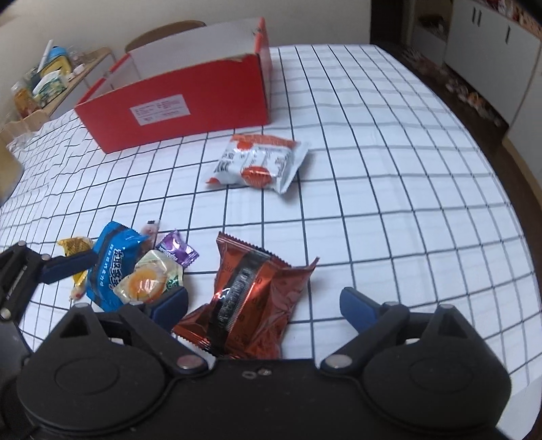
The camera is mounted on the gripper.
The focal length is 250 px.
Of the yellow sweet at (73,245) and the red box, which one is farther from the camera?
The red box
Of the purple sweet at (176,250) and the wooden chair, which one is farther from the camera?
The wooden chair
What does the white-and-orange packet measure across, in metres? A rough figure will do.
0.08 metres
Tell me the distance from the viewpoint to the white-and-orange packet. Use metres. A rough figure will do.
0.24 metres
